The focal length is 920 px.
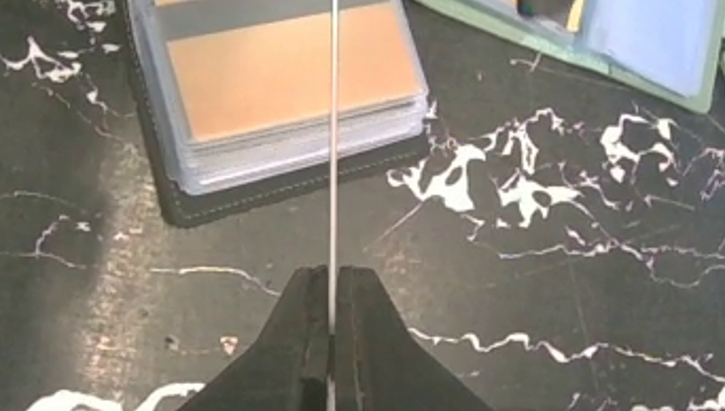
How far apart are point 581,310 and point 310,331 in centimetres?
30.1

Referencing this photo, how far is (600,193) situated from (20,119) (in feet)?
0.78

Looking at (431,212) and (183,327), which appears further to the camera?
(431,212)

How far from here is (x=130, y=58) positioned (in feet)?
1.04

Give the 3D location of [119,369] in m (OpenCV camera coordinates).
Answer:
(-0.083, 0.056, 0.314)

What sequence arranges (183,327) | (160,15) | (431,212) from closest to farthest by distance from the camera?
1. (160,15)
2. (183,327)
3. (431,212)

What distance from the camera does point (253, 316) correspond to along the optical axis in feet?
1.10

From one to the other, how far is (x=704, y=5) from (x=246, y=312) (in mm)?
250

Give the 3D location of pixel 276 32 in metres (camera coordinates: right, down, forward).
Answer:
(-0.030, -0.060, 0.316)

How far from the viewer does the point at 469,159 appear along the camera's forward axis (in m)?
0.37

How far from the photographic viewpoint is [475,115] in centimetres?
37.4

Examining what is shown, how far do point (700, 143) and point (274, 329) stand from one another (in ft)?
1.17

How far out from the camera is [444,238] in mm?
366

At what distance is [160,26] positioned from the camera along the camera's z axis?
301 millimetres

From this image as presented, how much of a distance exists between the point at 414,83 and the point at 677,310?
0.17 m

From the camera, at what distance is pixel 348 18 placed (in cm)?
32.7

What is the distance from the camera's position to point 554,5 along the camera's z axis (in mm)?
131

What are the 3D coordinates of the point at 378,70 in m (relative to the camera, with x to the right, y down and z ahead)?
(0.005, -0.048, 0.328)

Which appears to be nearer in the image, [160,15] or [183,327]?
[160,15]

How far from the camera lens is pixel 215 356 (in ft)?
1.07

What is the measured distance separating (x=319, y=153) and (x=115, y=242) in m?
0.08

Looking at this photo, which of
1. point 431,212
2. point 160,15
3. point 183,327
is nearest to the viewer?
point 160,15
